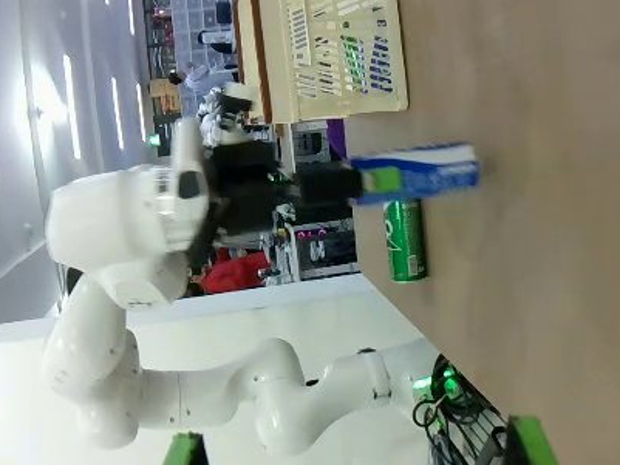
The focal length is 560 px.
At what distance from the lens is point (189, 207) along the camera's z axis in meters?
0.49

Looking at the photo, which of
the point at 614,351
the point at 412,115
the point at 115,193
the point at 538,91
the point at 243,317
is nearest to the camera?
the point at 614,351

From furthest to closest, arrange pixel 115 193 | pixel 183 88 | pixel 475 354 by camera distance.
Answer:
1. pixel 183 88
2. pixel 475 354
3. pixel 115 193

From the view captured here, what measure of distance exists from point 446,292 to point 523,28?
0.37 m

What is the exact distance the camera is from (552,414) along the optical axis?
1.503ft

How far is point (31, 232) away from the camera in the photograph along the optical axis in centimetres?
322.3

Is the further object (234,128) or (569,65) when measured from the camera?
(234,128)

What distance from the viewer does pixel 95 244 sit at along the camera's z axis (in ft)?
1.67

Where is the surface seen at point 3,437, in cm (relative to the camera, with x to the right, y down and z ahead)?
(-113.8, 74.4, 177.1)

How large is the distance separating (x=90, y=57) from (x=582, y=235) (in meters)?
4.84

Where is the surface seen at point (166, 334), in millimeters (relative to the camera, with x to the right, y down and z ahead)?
(-465, 326, 1753)

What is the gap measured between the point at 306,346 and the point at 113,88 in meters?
4.21

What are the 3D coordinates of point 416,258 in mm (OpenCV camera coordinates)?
(144, 35, 748)

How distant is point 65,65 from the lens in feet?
12.73

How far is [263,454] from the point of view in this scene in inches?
73.38

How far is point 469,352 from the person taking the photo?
642mm

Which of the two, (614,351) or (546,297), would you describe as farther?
(546,297)

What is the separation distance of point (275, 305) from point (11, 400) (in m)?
1.02

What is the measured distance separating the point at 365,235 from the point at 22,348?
1.34 metres

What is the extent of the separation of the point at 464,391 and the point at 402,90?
0.51 meters

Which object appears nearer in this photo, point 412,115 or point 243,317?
point 412,115

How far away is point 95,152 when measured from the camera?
4515 millimetres

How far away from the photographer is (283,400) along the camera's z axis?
3.098 feet
